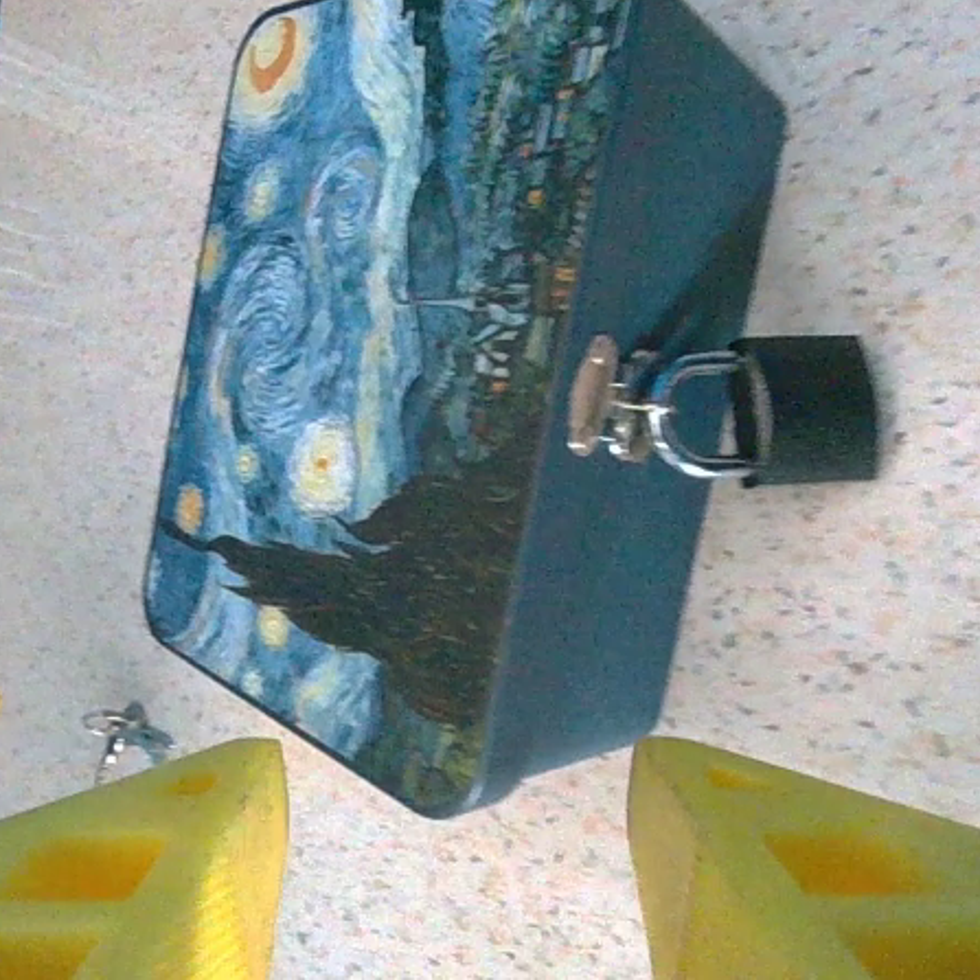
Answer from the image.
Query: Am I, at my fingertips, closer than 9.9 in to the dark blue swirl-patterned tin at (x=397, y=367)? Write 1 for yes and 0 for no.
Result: 1
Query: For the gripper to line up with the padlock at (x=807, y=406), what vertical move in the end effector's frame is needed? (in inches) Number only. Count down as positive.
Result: -0.2
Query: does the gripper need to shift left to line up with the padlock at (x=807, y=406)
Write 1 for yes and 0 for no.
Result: 0
